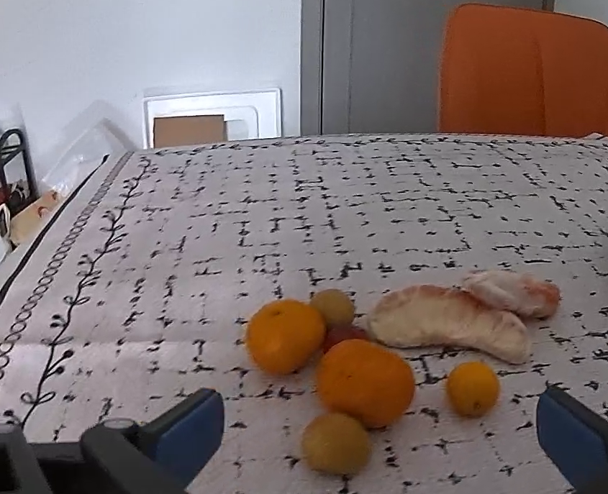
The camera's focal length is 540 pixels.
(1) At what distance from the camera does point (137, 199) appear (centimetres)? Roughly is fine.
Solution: Somewhere near 46 cm.
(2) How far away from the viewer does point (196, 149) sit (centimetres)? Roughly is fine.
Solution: 57 cm, roughly.
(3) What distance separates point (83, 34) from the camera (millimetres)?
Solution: About 1593 mm.
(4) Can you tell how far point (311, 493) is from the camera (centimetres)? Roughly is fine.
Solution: I'd say 20 cm.
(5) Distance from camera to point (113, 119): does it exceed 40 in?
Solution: yes
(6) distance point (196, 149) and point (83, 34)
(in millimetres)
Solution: I'd say 1345 mm.
